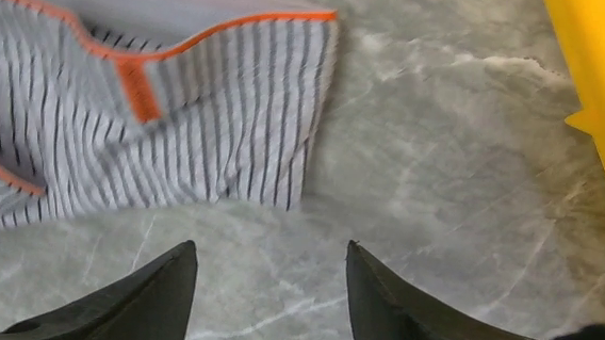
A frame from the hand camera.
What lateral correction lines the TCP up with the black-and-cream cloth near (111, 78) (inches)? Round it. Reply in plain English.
The sideways correction needed to align the end effector with the black-and-cream cloth near (111, 78) is 2 inches to the left.
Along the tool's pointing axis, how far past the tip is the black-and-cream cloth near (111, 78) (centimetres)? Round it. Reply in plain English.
The forward offset of the black-and-cream cloth near (111, 78) from the gripper's fingertips along the gripper's pointing direction is 5 centimetres.
